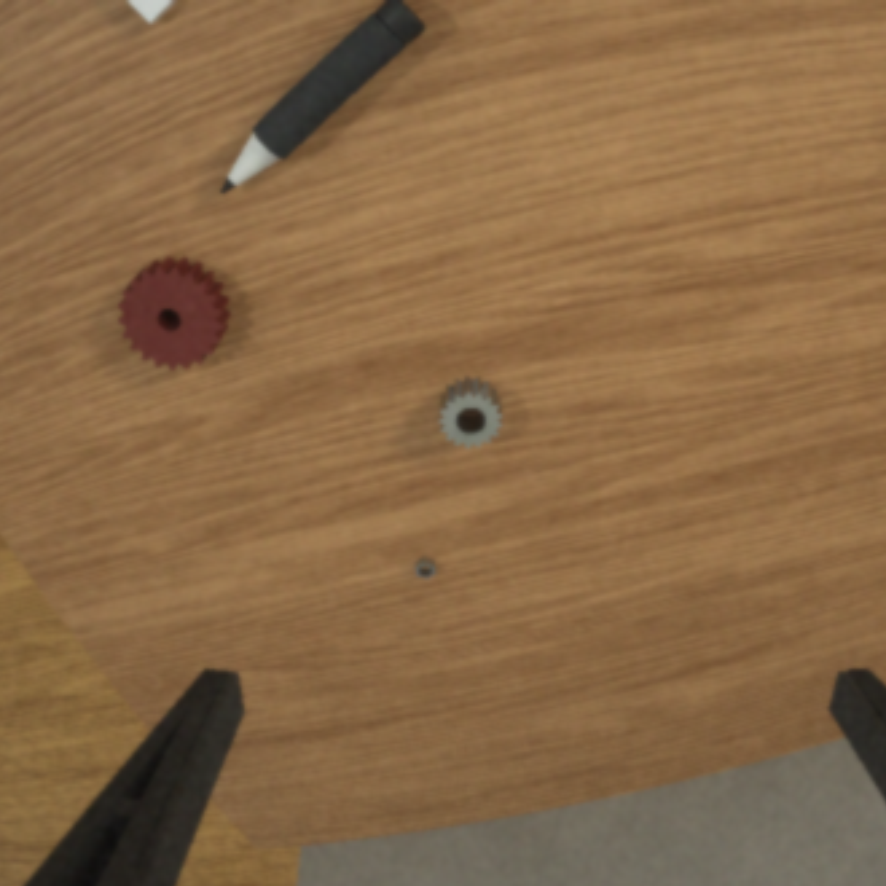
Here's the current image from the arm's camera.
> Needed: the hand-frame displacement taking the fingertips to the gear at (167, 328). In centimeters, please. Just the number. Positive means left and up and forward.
(13.8, 1.6, 23.5)
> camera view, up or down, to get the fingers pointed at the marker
up
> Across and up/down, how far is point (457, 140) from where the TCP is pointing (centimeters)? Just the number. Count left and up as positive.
(1.6, 8.7)
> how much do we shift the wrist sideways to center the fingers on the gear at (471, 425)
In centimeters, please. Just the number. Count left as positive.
1.1
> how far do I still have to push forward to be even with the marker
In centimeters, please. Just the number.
20.5
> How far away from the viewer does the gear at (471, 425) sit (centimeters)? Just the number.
35.2
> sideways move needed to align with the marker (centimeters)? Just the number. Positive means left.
6.2
